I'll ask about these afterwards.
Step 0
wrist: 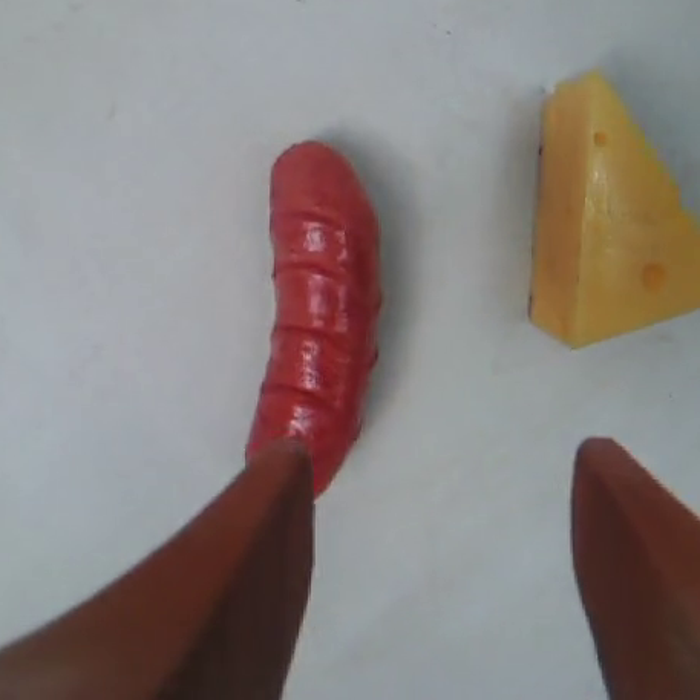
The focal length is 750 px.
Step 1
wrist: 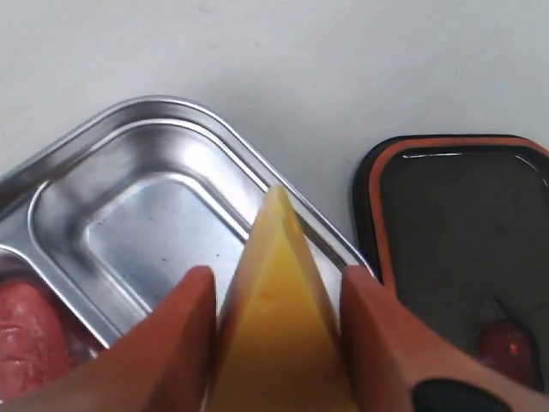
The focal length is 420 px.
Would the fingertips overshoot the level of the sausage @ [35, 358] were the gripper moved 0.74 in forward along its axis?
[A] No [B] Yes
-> A
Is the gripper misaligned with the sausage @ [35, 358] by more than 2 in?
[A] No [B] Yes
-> B
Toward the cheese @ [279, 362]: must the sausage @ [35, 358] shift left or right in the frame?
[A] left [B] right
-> B
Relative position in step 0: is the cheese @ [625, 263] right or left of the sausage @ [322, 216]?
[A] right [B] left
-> A
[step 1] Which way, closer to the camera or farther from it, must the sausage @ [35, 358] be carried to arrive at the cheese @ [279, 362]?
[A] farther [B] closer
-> B
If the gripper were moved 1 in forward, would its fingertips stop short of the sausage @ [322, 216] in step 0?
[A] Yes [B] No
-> A
